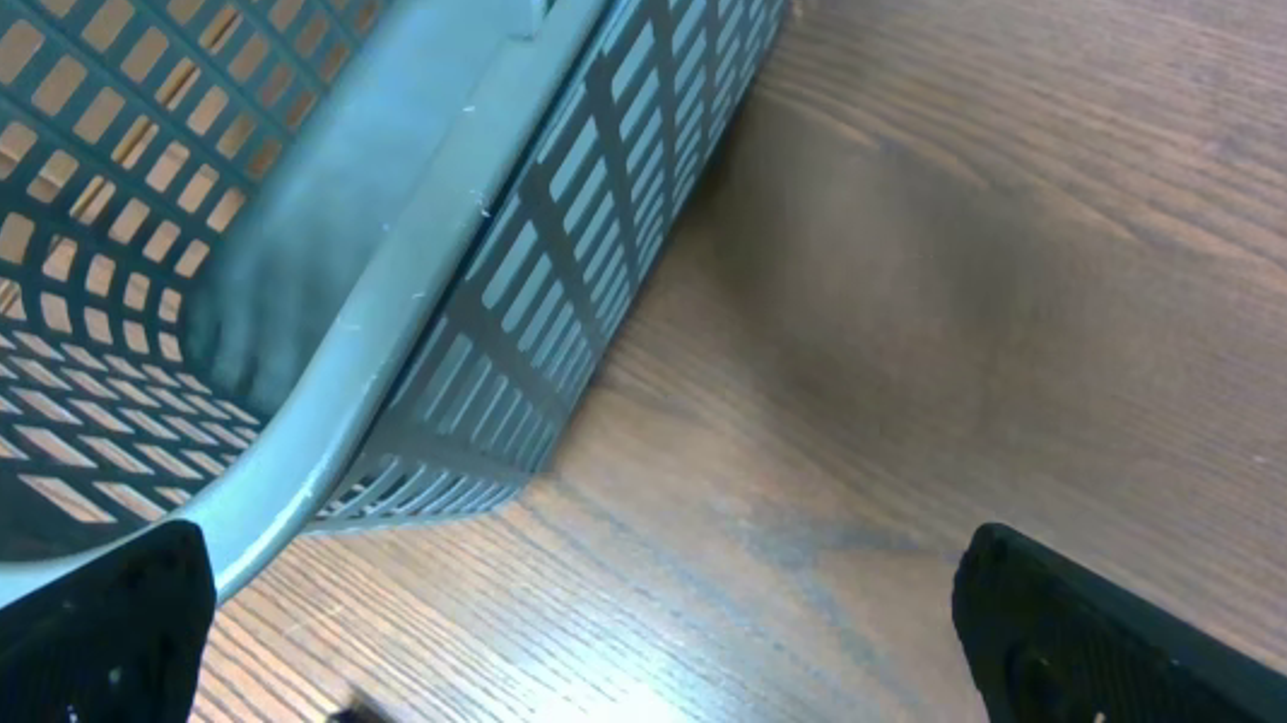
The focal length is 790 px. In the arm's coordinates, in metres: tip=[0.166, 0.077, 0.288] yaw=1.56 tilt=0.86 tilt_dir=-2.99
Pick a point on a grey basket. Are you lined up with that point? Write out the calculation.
Grey basket: pixel (263, 116)
Going straight down, the gripper lands at: (688, 602)
Offset right in the image ≈ -0.225 m
Offset up in the image ≈ 0.253 m
Image right, in the arm's axes = (cos(yaw), sin(yaw)) = (cos(1.56), sin(1.56)) = (0.011, 1.000)
Image up, in the arm's axes = (-sin(yaw), cos(yaw)) = (-1.000, 0.011)
Move = offset right × image right + offset up × image up = -0.225 × (0.011, 1.000) + 0.253 × (-1.000, 0.011) = (-0.255, -0.222) m
Goal = tip + move = (0.166, 0.077) + (-0.255, -0.222) = (-0.089, -0.145) m
Length of the move = √((-0.255)² + (-0.222)²) = 0.338 m
Lined up (within 0.02 m)? 0.338 ≥ 0.02, so no
